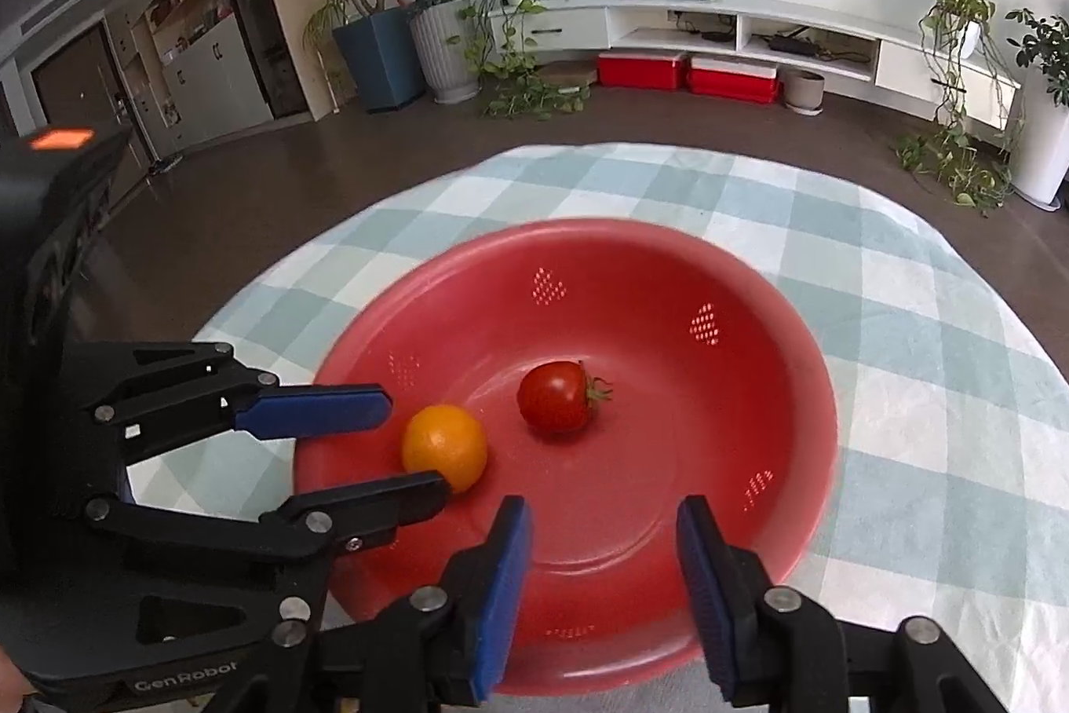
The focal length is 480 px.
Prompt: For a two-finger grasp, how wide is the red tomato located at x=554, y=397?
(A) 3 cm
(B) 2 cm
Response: A

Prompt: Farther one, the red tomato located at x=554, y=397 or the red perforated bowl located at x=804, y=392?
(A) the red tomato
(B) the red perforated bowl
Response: A

